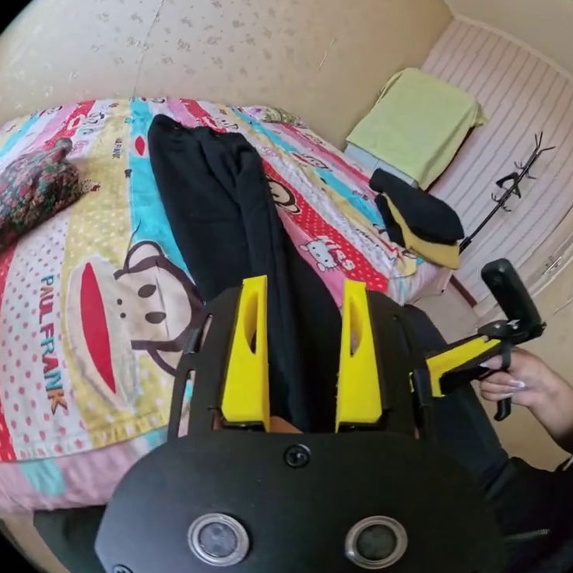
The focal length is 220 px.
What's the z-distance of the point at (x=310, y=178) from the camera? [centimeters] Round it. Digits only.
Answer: 78
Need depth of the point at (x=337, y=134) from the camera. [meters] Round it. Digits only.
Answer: 2.04
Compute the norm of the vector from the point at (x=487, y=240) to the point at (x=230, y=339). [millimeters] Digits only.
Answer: 2908
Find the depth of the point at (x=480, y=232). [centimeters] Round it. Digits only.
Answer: 183
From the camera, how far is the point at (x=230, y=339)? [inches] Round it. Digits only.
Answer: 3
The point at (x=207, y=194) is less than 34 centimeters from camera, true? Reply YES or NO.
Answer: NO
